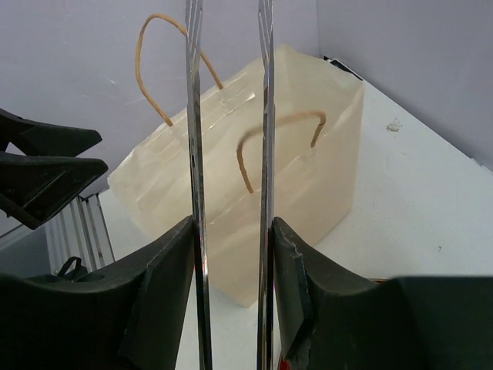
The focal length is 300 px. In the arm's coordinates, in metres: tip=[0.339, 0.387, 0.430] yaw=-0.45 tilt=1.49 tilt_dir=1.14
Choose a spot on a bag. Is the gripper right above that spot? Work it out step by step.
Bag: at (319, 98)
Spot straight below the gripper: (300, 340)
Gap right in the picture ≈ 0.067 m
Gap up in the picture ≈ 0.240 m
Picture right, in the arm's axes = (cos(yaw), sin(yaw)) = (cos(-0.45), sin(-0.45)) = (0.900, -0.435)
Picture up, in the arm's axes = (-sin(yaw), cos(yaw)) = (0.435, 0.900)
Move = gap right × picture right + gap up × picture up = 0.067 × (0.900, -0.435) + 0.240 × (0.435, 0.900) = (0.165, 0.187) m
Goal = tip + move = (0.339, 0.387) + (0.165, 0.187) = (0.504, 0.574) m
Distance to move = √(0.165² + 0.187²) = 0.249 m
Lined up (within 0.02 m)? 0.249 ≥ 0.02, so no
